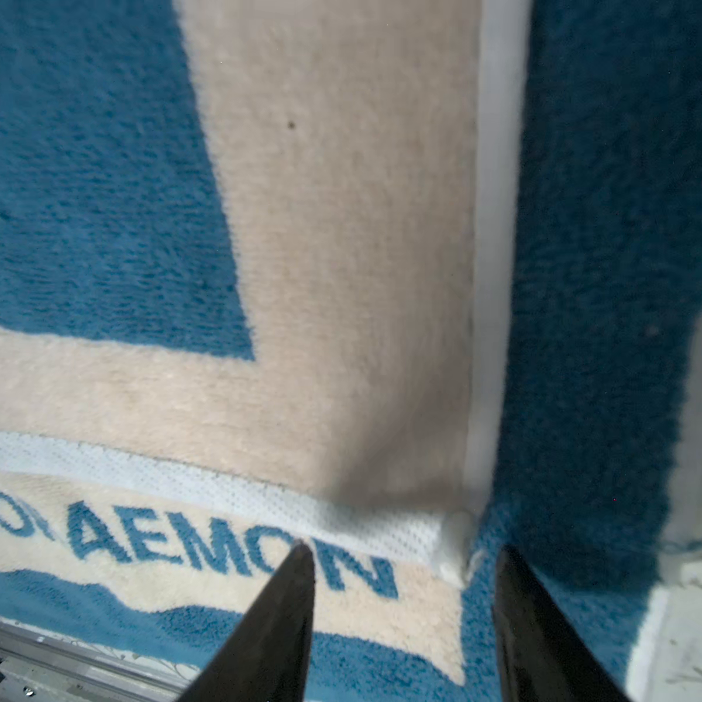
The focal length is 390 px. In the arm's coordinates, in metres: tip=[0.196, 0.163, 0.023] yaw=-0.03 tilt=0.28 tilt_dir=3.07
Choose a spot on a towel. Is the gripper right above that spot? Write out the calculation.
Towel: at (196, 240)
Spot straight below the gripper: (413, 526)
Error right in the image ≈ -0.044 m
Error up in the image ≈ 0.070 m
Image right, in the arm's axes = (cos(yaw), sin(yaw)) = (cos(-0.03), sin(-0.03)) = (1.000, -0.030)
Image up, in the arm's axes = (-sin(yaw), cos(yaw)) = (0.030, 1.000)
Move = error right * image right + error up * image up = -0.044 * (1.000, -0.030) + 0.070 * (0.030, 1.000) = (-0.042, 0.071) m
New position = tip + move = (0.196, 0.163) + (-0.042, 0.071) = (0.154, 0.234) m
Distance to move = sqrt((-0.042)^2 + 0.071^2) = 0.082 m
Lined up (within 0.02 m)? 0.082 >= 0.02, so no
